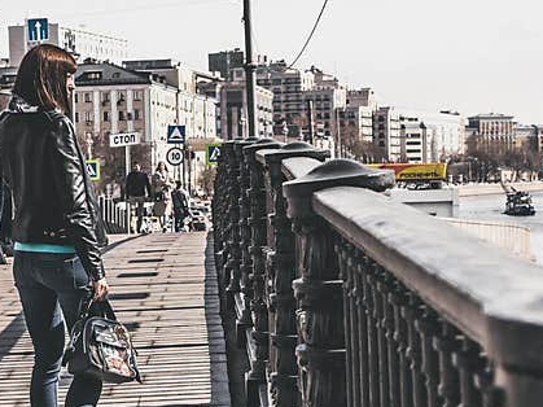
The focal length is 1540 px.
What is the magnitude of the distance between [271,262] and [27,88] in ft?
3.84

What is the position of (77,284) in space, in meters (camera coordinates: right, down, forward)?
(-0.76, 0.32, 6.00)

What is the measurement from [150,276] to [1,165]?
11918 millimetres

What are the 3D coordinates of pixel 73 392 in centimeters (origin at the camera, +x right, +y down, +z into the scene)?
(-78, 74, 601)

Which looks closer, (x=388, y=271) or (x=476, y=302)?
(x=476, y=302)

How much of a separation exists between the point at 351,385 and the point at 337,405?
23 cm

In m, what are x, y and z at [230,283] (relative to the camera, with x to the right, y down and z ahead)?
(-0.33, 0.64, 12.34)

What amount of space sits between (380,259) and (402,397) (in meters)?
0.31

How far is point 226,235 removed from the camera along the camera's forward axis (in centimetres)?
1392

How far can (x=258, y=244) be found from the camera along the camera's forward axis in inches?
314

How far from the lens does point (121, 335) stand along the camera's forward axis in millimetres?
6021

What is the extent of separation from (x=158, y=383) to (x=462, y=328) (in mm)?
7519

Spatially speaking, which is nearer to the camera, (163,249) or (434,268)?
(434,268)

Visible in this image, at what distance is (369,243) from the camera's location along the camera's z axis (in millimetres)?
2406

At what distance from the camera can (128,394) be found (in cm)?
872

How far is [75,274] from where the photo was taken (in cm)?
600

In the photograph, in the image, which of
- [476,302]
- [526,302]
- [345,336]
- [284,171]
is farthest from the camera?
[284,171]

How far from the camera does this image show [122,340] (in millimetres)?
6017

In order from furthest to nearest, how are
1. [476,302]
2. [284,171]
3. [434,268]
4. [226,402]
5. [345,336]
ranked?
[226,402]
[284,171]
[345,336]
[434,268]
[476,302]

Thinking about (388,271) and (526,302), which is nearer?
(526,302)

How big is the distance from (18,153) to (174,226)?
47.0 metres

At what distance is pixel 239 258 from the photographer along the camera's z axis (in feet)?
35.9

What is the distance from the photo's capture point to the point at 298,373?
17.9 ft
